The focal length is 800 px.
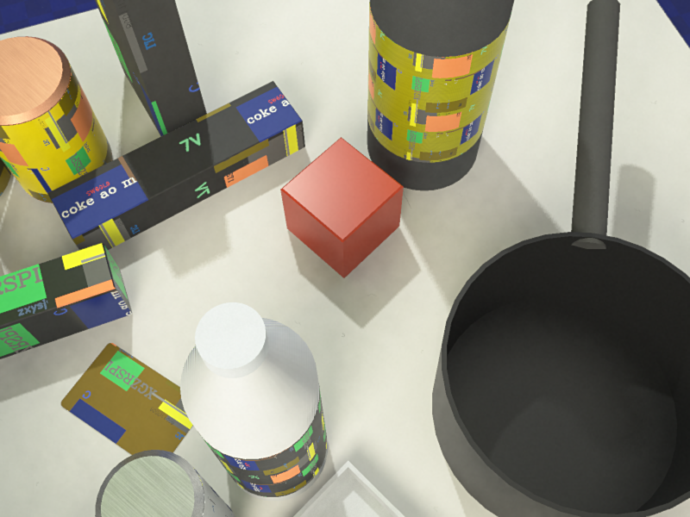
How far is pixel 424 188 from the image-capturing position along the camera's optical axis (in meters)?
0.613

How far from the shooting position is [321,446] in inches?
18.80

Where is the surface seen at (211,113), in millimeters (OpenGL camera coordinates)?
(-101, 110, -606)

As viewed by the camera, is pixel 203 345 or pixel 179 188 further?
pixel 179 188

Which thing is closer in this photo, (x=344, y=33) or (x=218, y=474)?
(x=218, y=474)

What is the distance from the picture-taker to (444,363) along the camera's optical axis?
45.6cm

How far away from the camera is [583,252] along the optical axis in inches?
20.01

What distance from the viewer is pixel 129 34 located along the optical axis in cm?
51.4

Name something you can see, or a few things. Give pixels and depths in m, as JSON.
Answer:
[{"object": "pot", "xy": [572, 351], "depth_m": 0.553}, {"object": "cube", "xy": [342, 206], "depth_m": 0.543}]

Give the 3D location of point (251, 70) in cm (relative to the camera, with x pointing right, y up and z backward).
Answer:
(-7.8, 15.7, -67.0)

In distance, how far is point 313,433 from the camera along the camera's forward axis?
0.430 metres

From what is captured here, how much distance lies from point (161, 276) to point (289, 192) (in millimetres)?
119

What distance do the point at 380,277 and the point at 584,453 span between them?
183 millimetres

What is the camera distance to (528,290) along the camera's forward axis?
557 millimetres

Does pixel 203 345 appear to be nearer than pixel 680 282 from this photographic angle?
Yes

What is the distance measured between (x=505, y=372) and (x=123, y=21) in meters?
0.339

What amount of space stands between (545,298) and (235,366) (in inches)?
11.93

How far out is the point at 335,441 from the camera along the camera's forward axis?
53.3 cm
